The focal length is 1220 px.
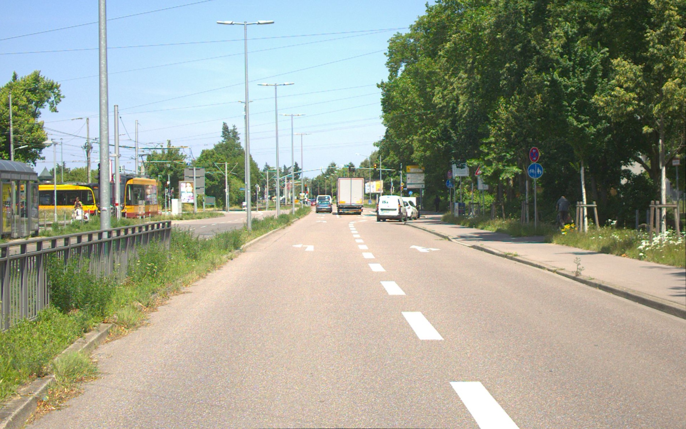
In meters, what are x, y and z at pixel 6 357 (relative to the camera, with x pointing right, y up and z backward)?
(-2.75, -1.20, -10.06)

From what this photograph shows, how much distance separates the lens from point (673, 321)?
50.4 feet

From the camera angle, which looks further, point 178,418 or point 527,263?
point 527,263

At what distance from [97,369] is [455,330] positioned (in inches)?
198

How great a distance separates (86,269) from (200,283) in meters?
7.25

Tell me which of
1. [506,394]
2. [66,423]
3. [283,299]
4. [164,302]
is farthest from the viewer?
[283,299]

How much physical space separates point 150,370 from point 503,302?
27.0 ft

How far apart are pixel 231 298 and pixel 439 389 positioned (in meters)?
8.68

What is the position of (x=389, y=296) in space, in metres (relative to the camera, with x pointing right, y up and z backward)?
(0.75, -1.31, -18.63)

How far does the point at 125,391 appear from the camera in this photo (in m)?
9.47

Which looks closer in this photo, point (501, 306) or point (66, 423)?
point (66, 423)

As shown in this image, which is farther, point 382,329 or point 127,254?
point 127,254

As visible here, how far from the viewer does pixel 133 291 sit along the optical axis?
15952 mm

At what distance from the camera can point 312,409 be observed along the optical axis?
29.2 feet

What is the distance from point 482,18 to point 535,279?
142 ft

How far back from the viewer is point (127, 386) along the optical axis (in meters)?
9.75

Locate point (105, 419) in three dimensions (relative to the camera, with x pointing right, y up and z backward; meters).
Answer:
(-1.60, -1.41, -8.33)

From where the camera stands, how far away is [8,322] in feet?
36.7

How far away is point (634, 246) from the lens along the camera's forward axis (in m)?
30.2

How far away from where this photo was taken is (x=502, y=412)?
8826mm

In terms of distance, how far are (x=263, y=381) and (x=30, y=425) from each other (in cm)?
252

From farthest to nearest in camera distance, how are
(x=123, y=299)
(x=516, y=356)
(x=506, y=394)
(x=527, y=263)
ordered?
(x=527, y=263), (x=123, y=299), (x=516, y=356), (x=506, y=394)

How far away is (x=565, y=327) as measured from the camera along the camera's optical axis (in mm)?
14479
